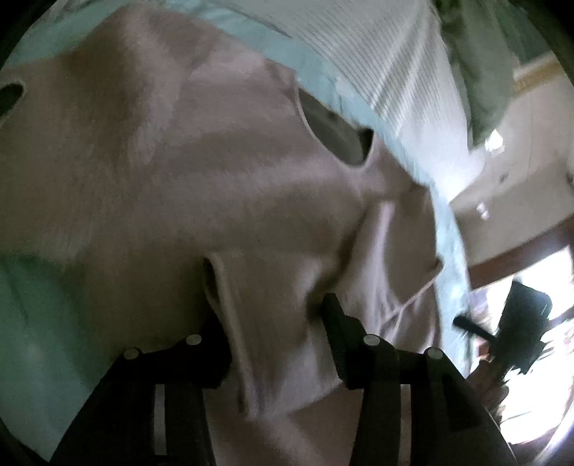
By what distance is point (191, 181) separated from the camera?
4.86 inches

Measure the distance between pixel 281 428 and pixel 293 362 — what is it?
5.5 centimetres

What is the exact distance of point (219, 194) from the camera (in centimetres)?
13.4

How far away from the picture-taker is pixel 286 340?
0.350 feet

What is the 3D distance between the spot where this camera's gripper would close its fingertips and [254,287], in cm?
2.6

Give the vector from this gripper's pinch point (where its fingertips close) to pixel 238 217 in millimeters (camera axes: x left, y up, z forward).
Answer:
(28, 49, 8)

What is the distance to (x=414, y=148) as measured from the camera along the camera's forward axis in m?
0.495

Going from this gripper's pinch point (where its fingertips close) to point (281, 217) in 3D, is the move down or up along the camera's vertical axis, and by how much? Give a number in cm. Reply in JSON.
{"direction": "up", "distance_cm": 5.2}

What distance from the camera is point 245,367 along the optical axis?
87 mm

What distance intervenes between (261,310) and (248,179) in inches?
3.58

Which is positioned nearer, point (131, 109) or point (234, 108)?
point (131, 109)

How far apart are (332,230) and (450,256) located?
53.0cm

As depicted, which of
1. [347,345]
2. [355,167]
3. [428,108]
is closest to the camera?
[347,345]

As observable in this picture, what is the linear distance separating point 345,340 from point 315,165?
0.553 feet

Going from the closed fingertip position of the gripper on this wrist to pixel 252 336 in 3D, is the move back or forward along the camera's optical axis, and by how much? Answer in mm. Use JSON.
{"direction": "back", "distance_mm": 33}

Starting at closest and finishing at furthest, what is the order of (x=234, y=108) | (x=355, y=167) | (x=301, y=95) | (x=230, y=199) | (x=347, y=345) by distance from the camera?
(x=347, y=345) → (x=230, y=199) → (x=234, y=108) → (x=301, y=95) → (x=355, y=167)

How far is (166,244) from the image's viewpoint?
105 millimetres

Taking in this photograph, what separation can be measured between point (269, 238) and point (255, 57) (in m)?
0.205

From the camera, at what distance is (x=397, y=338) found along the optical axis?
242 millimetres

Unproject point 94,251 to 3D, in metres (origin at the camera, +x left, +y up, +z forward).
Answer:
(0.092, -0.006, 0.079)

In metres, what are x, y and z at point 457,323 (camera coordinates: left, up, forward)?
(-0.201, -0.096, 0.183)

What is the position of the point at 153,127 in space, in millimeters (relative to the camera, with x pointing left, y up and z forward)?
(81, 70, 109)

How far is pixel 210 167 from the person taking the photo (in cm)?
13.5

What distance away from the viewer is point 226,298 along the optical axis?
0.096m

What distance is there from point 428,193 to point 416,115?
21.7 centimetres

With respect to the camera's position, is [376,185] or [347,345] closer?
[347,345]

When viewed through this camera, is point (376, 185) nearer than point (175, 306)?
No
